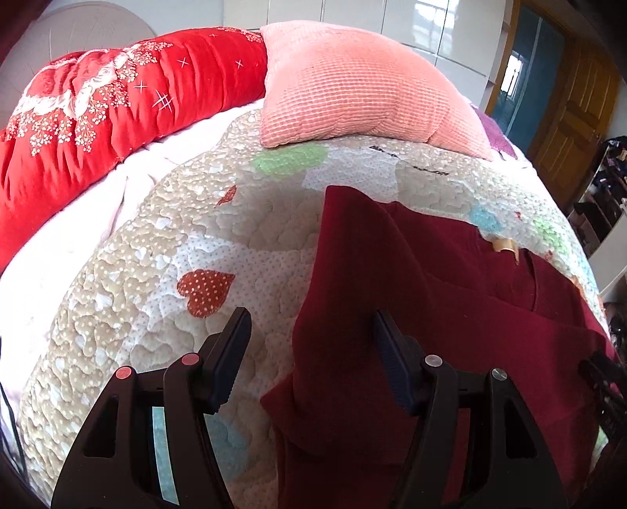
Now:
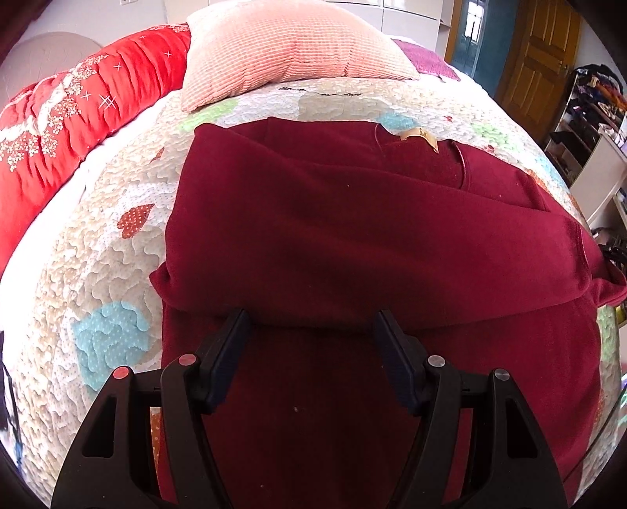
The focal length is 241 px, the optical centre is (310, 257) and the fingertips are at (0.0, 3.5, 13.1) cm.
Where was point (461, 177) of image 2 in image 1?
[534, 296]
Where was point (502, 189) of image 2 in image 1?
[558, 307]
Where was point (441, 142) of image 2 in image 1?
[520, 252]
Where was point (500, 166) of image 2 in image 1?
[558, 280]
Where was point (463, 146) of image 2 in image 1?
[534, 257]
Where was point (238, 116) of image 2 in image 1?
[331, 174]
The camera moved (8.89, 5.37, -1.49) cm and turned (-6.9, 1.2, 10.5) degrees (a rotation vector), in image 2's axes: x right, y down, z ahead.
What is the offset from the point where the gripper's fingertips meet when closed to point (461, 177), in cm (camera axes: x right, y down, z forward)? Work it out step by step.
In image 1: (534, 296)
Lens distortion: too large to triangulate
Depth by eye ≈ 18.7 cm
Right of the camera ≈ 14.3 cm
Down from the camera ≈ -7.5 cm
From the fingertips = (right, down, depth) - fingertips = (14.3, -7.5, 18.7) - (0.0, 3.5, 13.1) = (14.3, -11.0, 5.6) cm
Between the fingers? no
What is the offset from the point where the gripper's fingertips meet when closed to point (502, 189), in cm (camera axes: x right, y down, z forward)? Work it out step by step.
In image 1: (558, 307)
Lens distortion: too large to triangulate
Depth by eye ≈ 18.1 cm
Right of the camera ≈ 19.7 cm
Down from the camera ≈ -7.0 cm
From the fingertips = (right, down, depth) - fingertips = (19.7, -7.0, 18.1) - (0.0, 3.5, 13.1) = (19.7, -10.5, 5.0) cm
Between the fingers? no
